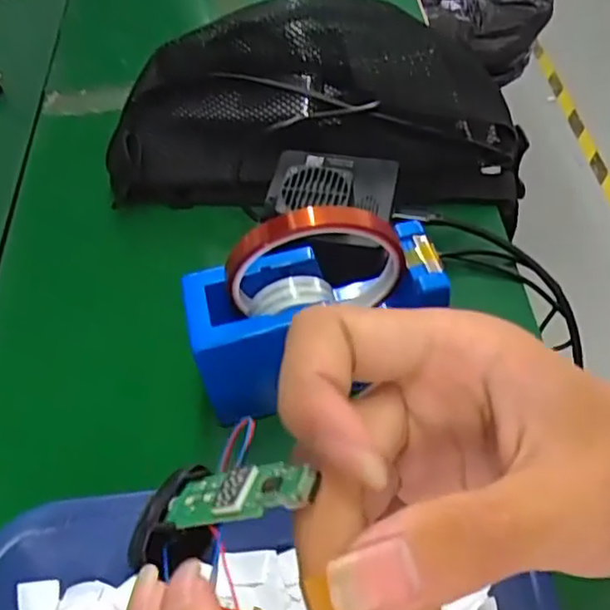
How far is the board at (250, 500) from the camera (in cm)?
15.3
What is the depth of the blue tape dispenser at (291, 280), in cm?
32.5
